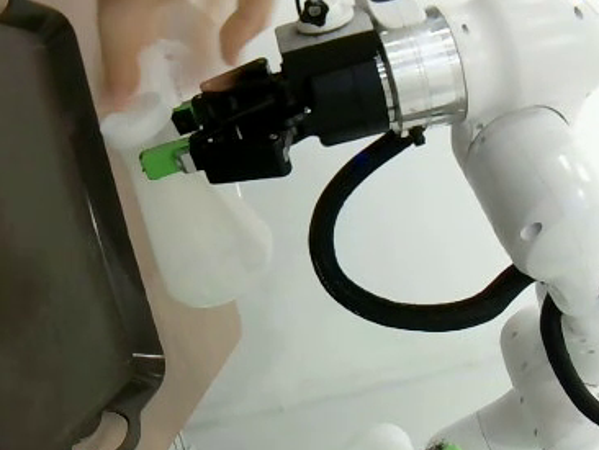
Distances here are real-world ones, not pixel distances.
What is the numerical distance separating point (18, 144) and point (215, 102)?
19.7 cm

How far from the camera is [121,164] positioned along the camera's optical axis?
665 mm

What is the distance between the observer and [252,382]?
1877 millimetres

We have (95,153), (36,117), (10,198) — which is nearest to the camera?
(10,198)

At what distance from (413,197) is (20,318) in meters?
1.455

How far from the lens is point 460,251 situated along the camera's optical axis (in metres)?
1.777

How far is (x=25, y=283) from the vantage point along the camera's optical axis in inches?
16.46

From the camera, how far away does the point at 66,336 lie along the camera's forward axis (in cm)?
46.0

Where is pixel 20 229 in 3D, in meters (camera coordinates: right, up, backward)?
(-0.218, -0.001, -0.430)

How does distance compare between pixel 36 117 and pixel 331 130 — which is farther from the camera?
pixel 36 117

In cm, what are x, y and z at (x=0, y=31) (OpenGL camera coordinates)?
(-25.7, 17.6, -45.8)

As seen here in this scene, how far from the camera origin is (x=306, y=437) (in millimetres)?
1922

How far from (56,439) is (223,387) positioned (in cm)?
152.3

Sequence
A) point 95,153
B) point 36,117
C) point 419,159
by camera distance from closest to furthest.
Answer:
1. point 36,117
2. point 95,153
3. point 419,159

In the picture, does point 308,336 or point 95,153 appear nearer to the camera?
point 95,153

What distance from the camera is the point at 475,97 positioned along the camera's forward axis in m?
0.379

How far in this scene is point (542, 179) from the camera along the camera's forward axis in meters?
0.372

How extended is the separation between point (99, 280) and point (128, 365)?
0.092m

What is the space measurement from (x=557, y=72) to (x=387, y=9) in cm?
12.6

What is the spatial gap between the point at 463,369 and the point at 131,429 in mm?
1581

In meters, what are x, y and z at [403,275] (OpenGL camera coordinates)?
(0.320, -0.152, -1.798)

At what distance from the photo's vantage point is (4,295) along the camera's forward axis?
0.389 m

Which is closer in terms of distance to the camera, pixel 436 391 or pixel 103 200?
pixel 103 200
